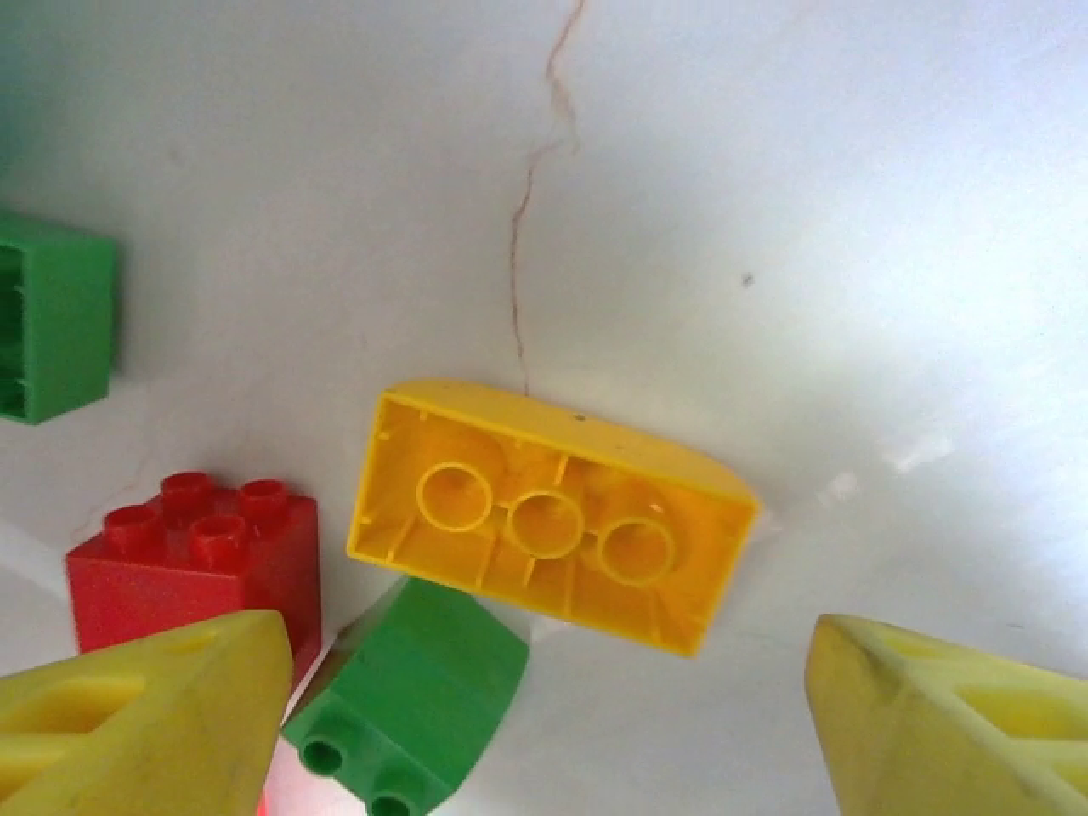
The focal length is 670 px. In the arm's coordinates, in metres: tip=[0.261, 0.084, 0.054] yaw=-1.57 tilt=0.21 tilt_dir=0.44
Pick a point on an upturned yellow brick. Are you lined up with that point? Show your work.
Upturned yellow brick: at (553, 515)
Where the gripper would land: (562, 563)
Error right in the image ≈ -0.002 m
Error up in the image ≈ 0.007 m
Image right, in the arm's axes = (cos(yaw), sin(yaw)) = (cos(-1.57), sin(-1.57)) = (0.001, -1.000)
Image up, in the arm's axes = (-sin(yaw), cos(yaw)) = (1.000, 0.001)
Move = error right * image right + error up * image up = -0.002 * (0.001, -1.000) + 0.007 * (1.000, 0.001) = (0.007, 0.002) m
New position = tip + move = (0.261, 0.084) + (0.007, 0.002) = (0.268, 0.086) m
Length of the move = sqrt(0.007^2 + 0.002^2) = 0.007 m
Lined up (within 0.02 m)? 0.007 < 0.02, so yes
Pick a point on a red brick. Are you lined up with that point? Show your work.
Red brick: at (196, 553)
Where the gripper would land: (562, 563)
Error right in the image ≈ -0.063 m
Error up in the image ≈ 0.002 m
Image right, in the arm's axes = (cos(yaw), sin(yaw)) = (cos(-1.57), sin(-1.57)) = (0.001, -1.000)
Image up, in the arm's axes = (-sin(yaw), cos(yaw)) = (1.000, 0.001)
Move = error right * image right + error up * image up = -0.063 * (0.001, -1.000) + 0.002 * (1.000, 0.001) = (0.002, 0.063) m
New position = tip + move = (0.261, 0.084) + (0.002, 0.063) = (0.263, 0.147) m
Length of the move = sqrt(0.002^2 + 0.063^2) = 0.063 m
Lined up (within 0.02 m)? 0.063 >= 0.02, so no
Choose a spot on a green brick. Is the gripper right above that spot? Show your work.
Green brick: at (408, 697)
Where the gripper would land: (562, 563)
Error right in the image ≈ -0.028 m
Error up in the image ≈ -0.029 m
Image right, in the arm's axes = (cos(yaw), sin(yaw)) = (cos(-1.57), sin(-1.57)) = (0.001, -1.000)
Image up, in the arm's axes = (-sin(yaw), cos(yaw)) = (1.000, 0.001)
Move = error right * image right + error up * image up = -0.028 * (0.001, -1.000) + (-0.029) * (1.000, 0.001) = (-0.029, 0.028) m
New position = tip + move = (0.261, 0.084) + (-0.029, 0.028) = (0.232, 0.112) m
Length of the move = sqrt((-0.029)^2 + 0.028^2) = 0.040 m
Lined up (within 0.02 m)? 0.040 >= 0.02, so no
